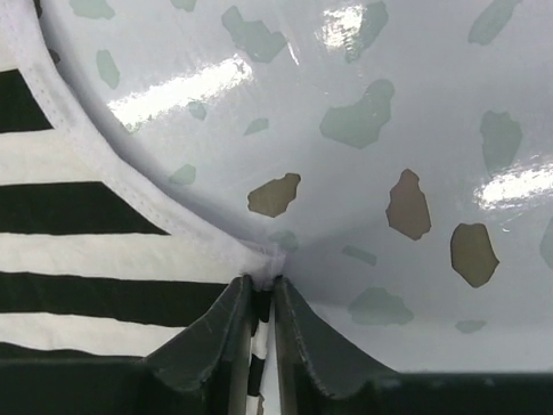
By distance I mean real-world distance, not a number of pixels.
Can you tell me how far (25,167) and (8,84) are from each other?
0.089ft

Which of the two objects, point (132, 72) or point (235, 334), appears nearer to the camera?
point (235, 334)

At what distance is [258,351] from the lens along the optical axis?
15.8cm

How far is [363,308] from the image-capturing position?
0.476 ft

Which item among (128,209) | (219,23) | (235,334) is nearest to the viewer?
(235,334)

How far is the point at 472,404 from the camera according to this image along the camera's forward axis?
31 millimetres

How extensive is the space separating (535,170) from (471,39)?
1.47 inches

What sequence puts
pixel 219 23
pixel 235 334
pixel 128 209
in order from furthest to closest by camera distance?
pixel 128 209
pixel 219 23
pixel 235 334

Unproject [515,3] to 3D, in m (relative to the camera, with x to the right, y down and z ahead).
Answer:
(0.055, -0.047, 0.107)

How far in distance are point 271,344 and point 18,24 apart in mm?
130

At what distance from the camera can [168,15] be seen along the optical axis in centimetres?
12.9

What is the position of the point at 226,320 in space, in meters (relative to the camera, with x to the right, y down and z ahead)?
(-0.012, 0.027, 0.105)

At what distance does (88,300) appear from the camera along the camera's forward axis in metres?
0.17

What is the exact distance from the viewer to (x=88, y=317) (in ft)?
0.56

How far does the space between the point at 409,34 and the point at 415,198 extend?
4.3 centimetres

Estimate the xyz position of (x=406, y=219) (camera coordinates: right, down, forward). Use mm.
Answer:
(38, 4, 131)

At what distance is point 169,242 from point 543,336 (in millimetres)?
120

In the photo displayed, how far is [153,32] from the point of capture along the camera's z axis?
0.13m

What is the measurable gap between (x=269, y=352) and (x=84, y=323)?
0.07 m

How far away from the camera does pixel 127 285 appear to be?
16.0 centimetres

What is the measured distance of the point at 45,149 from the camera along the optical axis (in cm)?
14.9

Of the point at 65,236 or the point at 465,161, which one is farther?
the point at 65,236
